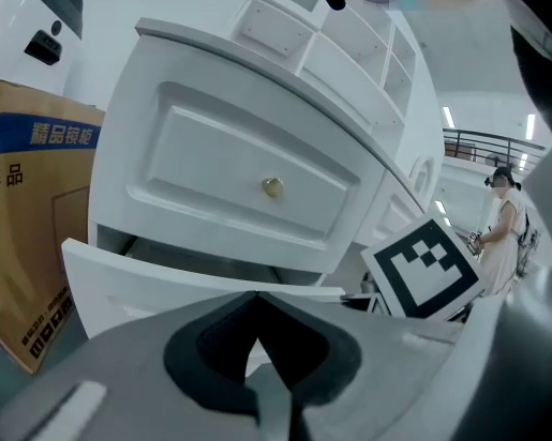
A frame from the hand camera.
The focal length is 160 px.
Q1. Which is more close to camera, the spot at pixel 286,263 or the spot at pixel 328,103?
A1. the spot at pixel 328,103

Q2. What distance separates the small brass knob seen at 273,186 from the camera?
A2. 15.7cm

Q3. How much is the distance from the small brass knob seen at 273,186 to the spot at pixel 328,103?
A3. 12.5cm

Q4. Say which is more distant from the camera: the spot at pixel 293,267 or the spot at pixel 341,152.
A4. the spot at pixel 293,267

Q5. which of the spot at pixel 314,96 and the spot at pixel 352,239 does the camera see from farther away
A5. the spot at pixel 352,239

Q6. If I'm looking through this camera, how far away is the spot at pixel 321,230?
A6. 24.0cm

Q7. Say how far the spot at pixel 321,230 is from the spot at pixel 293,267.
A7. 6.9cm

